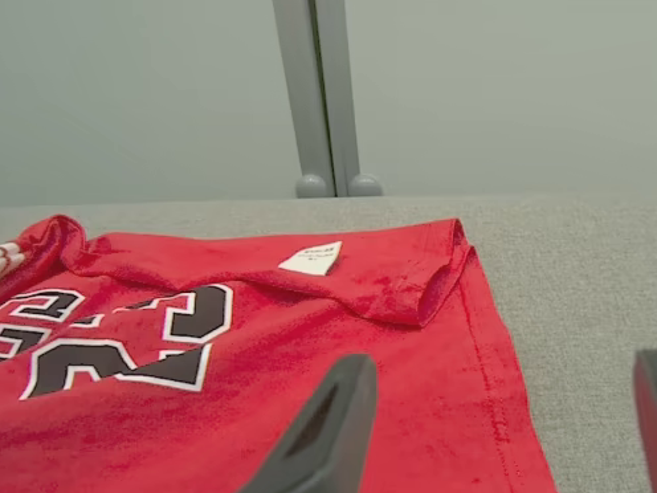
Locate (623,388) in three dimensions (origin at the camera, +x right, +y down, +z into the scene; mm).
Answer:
(137, 66, 283)

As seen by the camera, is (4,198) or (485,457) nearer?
(485,457)

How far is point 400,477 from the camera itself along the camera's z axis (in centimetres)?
24.9

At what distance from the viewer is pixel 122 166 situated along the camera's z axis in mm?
889

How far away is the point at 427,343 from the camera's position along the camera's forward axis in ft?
1.033

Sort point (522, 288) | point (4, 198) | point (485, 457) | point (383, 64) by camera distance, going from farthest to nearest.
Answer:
point (4, 198), point (383, 64), point (522, 288), point (485, 457)

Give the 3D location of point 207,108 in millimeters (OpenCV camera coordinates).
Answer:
(-135, -158, 835)

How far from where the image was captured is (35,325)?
342 mm

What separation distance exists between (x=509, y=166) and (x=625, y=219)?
375 millimetres

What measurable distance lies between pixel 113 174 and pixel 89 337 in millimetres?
598

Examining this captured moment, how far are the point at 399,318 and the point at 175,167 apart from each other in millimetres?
607

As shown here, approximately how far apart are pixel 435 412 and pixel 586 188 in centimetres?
61.4

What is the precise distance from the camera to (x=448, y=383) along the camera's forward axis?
28.6cm

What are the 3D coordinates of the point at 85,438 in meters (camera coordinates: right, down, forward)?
(-0.096, 0.078, 0.282)

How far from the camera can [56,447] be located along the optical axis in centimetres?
28.0

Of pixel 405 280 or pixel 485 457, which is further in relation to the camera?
pixel 405 280

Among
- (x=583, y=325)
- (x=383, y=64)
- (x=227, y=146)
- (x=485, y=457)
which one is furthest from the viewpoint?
(x=227, y=146)

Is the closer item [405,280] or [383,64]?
[405,280]

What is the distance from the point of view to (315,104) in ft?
2.675

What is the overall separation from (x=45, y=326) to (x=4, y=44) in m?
0.601

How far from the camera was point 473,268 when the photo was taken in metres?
0.371

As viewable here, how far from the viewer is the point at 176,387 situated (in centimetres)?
29.7

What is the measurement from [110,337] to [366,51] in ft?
1.761
